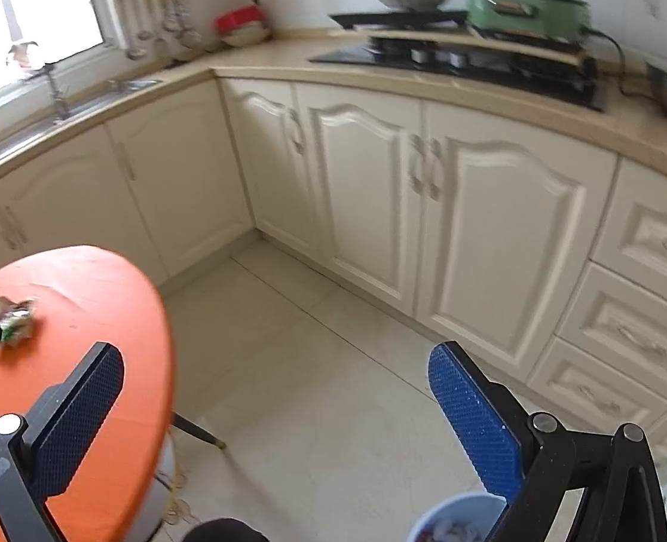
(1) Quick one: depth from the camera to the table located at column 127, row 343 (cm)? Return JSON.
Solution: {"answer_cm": 33.1}
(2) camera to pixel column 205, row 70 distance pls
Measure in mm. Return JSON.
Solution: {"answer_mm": 1060}
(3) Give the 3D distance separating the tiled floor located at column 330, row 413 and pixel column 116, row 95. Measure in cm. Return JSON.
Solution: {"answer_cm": 125.5}
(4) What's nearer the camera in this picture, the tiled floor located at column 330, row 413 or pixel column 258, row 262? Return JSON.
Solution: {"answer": "tiled floor located at column 330, row 413"}
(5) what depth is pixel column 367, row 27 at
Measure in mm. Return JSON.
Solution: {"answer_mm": 782}
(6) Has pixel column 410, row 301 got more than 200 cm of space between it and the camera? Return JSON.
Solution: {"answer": false}
